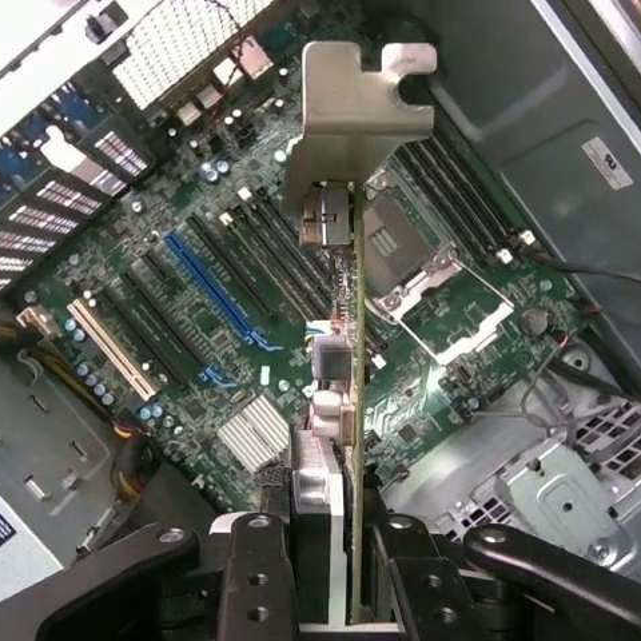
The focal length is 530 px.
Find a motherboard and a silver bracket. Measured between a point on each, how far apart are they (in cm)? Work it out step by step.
Motherboard: at (196, 214), depth ~ 37.0 cm
Silver bracket: at (359, 100), depth ~ 9.7 cm
Gap across the image ~ 8.6 cm
Depth gap = 37.0 - 9.7 = 27.3 cm
Straight-line distance = sqrt(gap across the image**2 + depth gap**2) = sqrt(8.6**2 + 27.3**2) = 28.6 cm
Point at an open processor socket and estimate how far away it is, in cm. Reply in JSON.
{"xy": [428, 283], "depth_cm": 36.9}
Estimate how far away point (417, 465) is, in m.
0.405
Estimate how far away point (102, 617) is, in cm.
8.6
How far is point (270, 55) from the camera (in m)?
0.361
